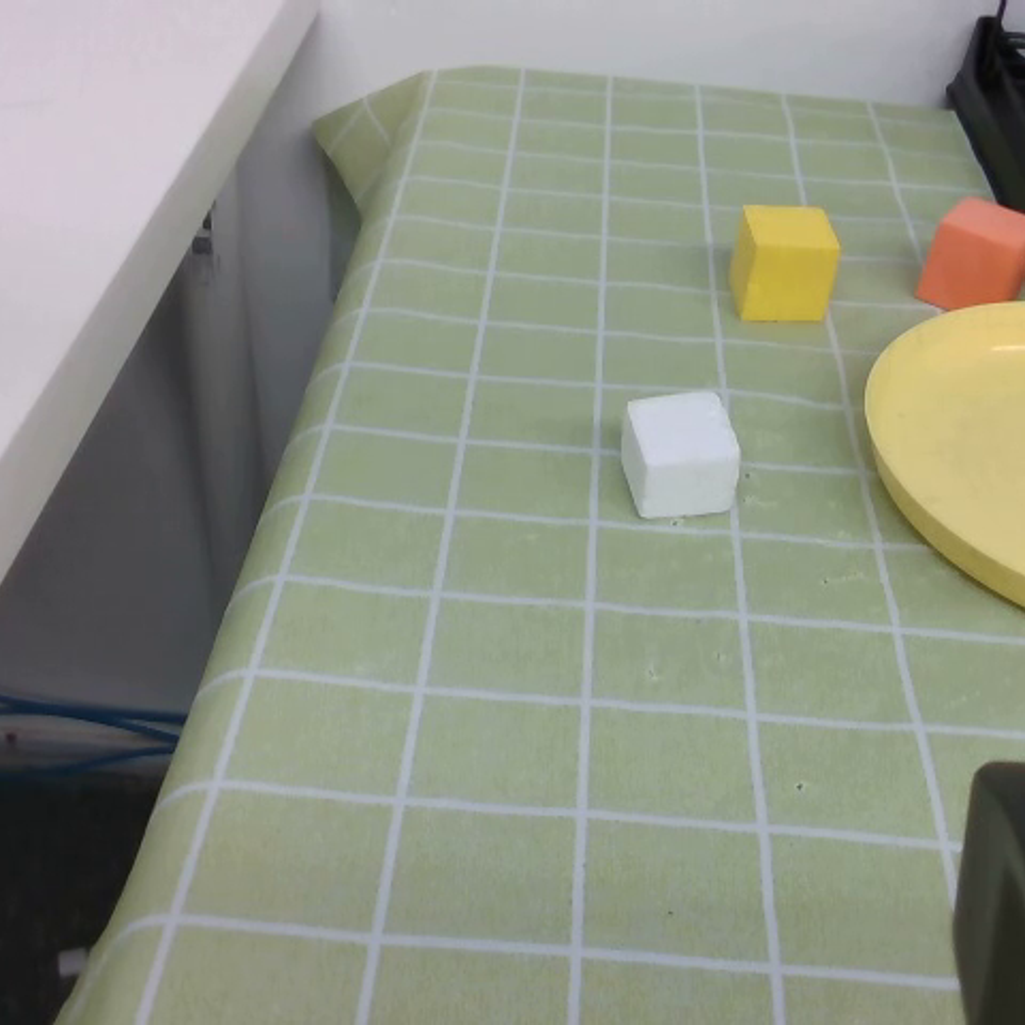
**Reading this image like a line of English text, which would you reach first, the orange cube near x=983, y=250 or the yellow cube near x=782, y=272?**
The yellow cube.

**If y coordinates were measured upward from the bottom edge of the photo, which of the white cube near x=680, y=447 or the orange cube near x=983, y=250 would have the smaller y?**
The white cube.

**Counting sideways only, which of the orange cube near x=983, y=250 or the yellow cube near x=782, y=272 sits farther from the left side of the frame?**
The orange cube.

**If the photo were rotated 360 degrees, which side would the white cube near x=680, y=447 end up on, right or left?**
Right.

